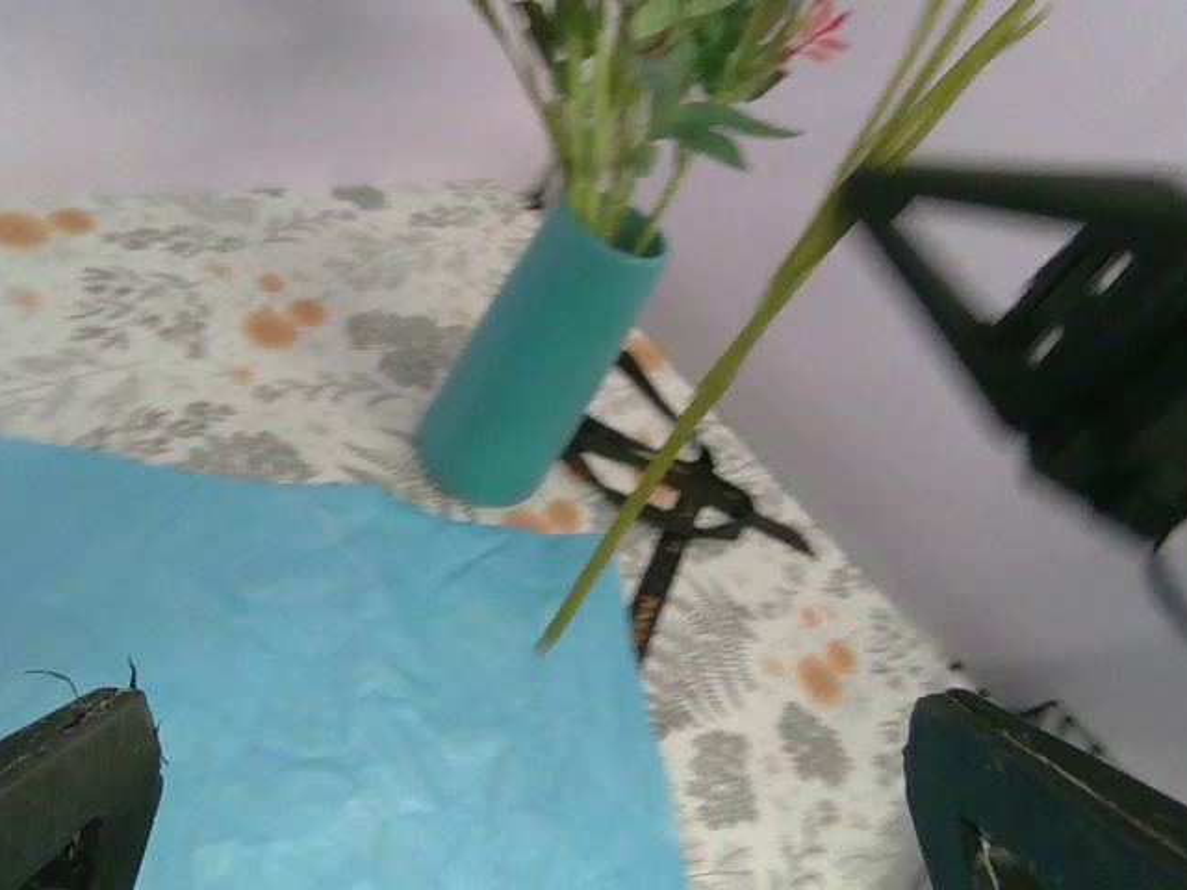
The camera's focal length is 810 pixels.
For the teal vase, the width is 3 inches.
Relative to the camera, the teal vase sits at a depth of 20 inches.
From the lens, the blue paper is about 17 inches away.
